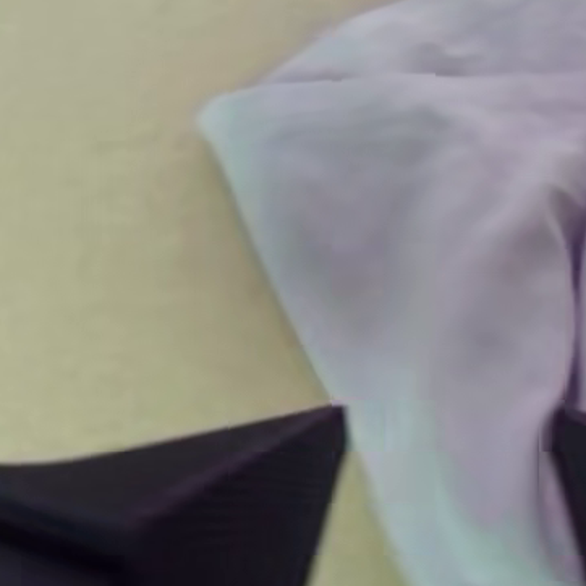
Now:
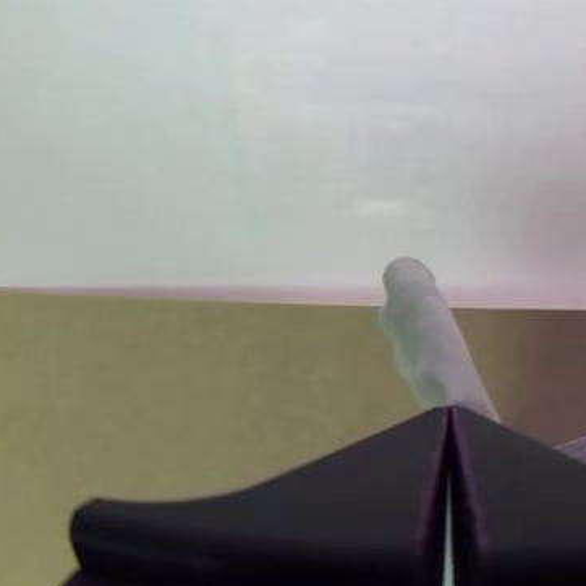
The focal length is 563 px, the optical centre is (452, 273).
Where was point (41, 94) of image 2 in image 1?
out of view
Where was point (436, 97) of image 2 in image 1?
out of view
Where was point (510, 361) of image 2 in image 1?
out of view
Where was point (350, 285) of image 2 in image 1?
out of view
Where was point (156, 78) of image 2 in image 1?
out of view
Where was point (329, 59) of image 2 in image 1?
out of view
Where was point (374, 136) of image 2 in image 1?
out of view
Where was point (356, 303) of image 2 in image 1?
out of view
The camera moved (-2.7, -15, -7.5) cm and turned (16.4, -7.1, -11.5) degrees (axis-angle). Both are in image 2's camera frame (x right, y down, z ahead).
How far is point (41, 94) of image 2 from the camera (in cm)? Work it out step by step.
Same point in image 1: out of view, so can't triangulate
Depth ≈ 21.6 cm
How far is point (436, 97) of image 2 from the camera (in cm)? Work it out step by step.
Same point in image 1: out of view, so can't triangulate
Depth ≈ 25.5 cm
